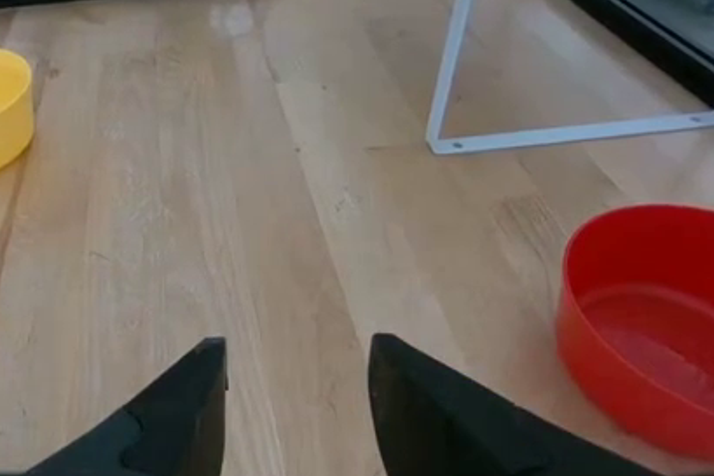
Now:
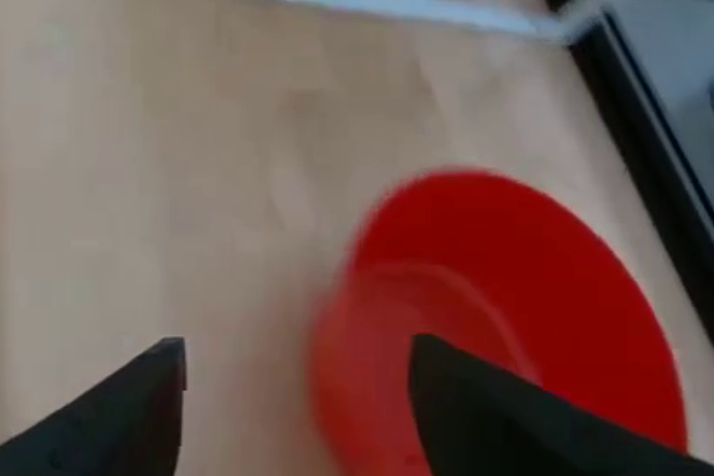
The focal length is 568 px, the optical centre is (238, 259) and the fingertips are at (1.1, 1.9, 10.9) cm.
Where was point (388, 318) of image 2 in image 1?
[615, 325]
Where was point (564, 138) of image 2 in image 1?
out of view
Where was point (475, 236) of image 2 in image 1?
[664, 255]
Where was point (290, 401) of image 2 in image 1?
[556, 382]
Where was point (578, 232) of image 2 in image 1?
out of view
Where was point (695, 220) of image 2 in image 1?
out of view
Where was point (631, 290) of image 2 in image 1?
out of view
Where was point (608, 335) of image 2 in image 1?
out of view
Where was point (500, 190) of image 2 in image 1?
[663, 214]
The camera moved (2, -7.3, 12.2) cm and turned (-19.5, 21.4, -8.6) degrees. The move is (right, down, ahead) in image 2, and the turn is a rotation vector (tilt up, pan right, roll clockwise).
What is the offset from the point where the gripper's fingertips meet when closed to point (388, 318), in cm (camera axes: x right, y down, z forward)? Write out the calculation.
Match in image 1: (615, 325)
Lens distortion: small
Without the rotation = (615, 325) rotated by (19.5, -21.4, 8.6) degrees = (363, 166)
Disparity in y = 166 - 318 = -152 px
Pixels from centre = 166 - 259 = -93 px
Depth = (focal length * move down - pixels from centre * move ahead) / disparity = (568 * (-7.3) - (-93) * 12.2) / (-152) = (-4146.4 - (-1134.6)) / (-152) = -3011.8 / (-152) = 19.8 cm
Right of the camera = (x - centre x) * depth / focal length = (388 - 238) * 19.8 / 568 = 5.2 cm
Down from the camera = (y - centre y) * depth / focal length = (318 - 259) * 19.8 / 568 = 2.1 cm
Offset = (right, down, depth) - fingertips = (5.2, 2.1, 19.8) - (1.1, 1.9, 10.9) = (4.1, 0.2, 8.9) cm
Between the fingers? no
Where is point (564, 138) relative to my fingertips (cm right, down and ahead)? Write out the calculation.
Match in image 1: out of view, so can't triangulate
Estimated depth ≈ 28.2 cm
Right of the camera ≈ 16.4 cm
Down from the camera ≈ -6.1 cm
Offset = (right, down, depth) - fingertips = (16.4, -6.1, 28.2) - (1.1, 1.9, 10.9) = (15.3, -8.0, 17.3) cm
Between the fingers? no
